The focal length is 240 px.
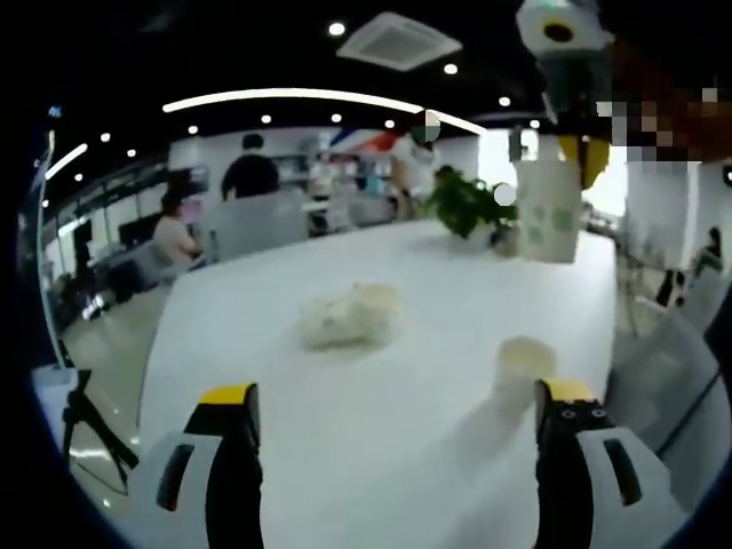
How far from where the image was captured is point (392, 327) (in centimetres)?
44.1

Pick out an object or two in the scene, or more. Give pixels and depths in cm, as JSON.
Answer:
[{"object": "white table", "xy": [378, 434], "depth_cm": 24.0}, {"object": "paper cup", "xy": [524, 364], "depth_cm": 21.9}, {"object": "potted plant", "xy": [469, 203], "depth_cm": 76.0}]

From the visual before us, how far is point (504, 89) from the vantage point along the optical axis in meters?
2.959

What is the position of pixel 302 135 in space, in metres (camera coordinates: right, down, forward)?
(-1.914, -3.158, 4.352)

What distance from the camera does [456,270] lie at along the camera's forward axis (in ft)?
2.328

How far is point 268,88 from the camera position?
2249 millimetres

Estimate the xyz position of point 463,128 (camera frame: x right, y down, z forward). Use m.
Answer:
(1.917, -4.005, 5.294)

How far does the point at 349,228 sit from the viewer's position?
268.7 cm

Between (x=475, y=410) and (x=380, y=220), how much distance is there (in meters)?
2.967

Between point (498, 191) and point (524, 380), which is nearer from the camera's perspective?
point (524, 380)

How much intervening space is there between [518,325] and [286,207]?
1077 mm

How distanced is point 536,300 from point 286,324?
574mm

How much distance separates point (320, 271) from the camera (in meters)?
0.730

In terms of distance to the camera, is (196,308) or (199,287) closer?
(196,308)

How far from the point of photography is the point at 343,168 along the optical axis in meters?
4.873

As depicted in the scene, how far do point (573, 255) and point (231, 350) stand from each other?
1.689ft

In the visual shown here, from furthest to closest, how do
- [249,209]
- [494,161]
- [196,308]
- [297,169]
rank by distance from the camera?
[494,161]
[297,169]
[249,209]
[196,308]

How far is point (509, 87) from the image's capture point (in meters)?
2.831
